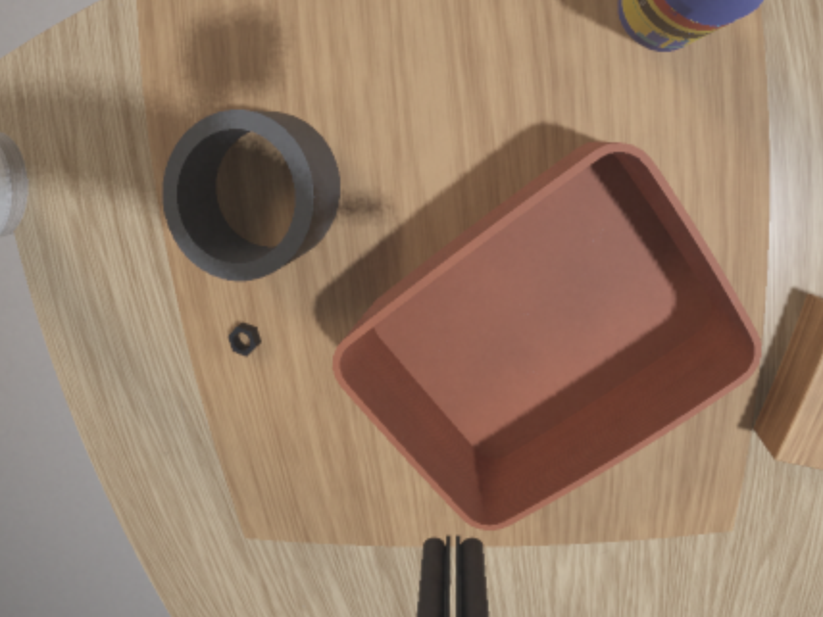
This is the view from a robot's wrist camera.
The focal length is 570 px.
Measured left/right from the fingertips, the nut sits fifteen centimetres left.
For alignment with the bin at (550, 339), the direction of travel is right.
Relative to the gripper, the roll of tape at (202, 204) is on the left.
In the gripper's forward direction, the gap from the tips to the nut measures twenty-six centimetres.
